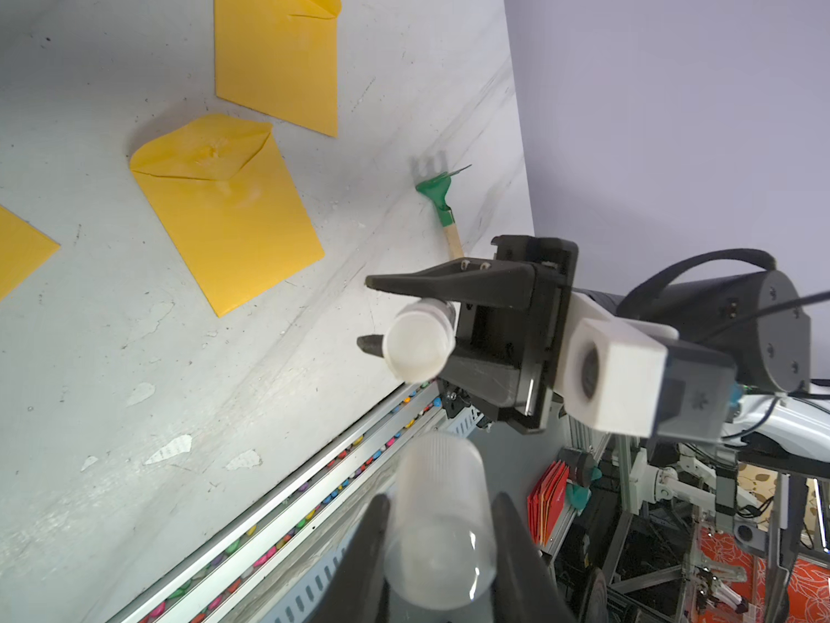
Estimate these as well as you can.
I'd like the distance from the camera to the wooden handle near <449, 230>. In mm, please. Close to 492 millimetres.
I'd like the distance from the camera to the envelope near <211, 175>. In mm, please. Close to 289 millimetres.
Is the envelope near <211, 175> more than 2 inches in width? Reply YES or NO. YES.
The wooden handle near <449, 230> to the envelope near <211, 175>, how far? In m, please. 0.28 metres or so.
